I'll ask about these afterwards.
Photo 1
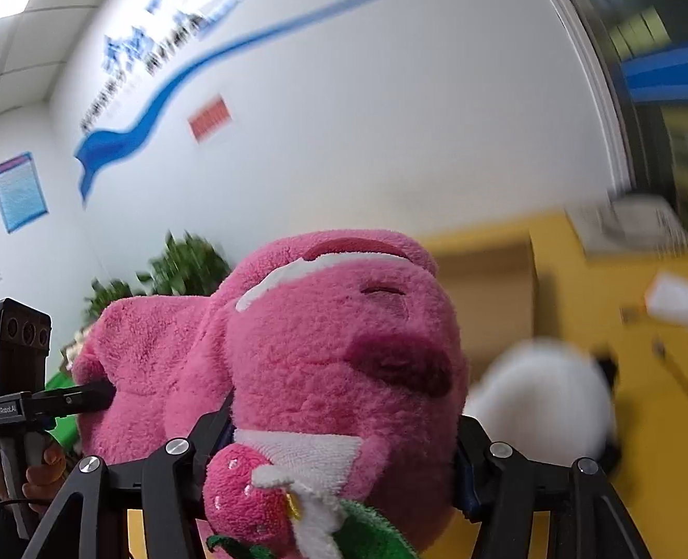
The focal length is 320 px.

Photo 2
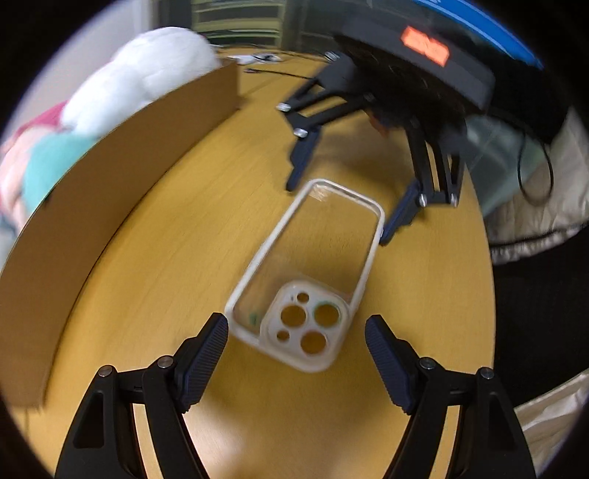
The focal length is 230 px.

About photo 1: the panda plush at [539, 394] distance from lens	0.204 m
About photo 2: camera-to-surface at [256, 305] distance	0.150 m
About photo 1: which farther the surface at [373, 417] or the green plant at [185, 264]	The green plant at [185, 264]
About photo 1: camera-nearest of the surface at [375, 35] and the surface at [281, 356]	The surface at [281, 356]
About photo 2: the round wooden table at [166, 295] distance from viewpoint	0.142 m
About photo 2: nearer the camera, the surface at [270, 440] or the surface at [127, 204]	The surface at [270, 440]
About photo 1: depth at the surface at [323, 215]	1.180 m
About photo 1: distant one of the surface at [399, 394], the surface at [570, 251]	The surface at [570, 251]
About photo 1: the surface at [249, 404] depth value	0.078 m
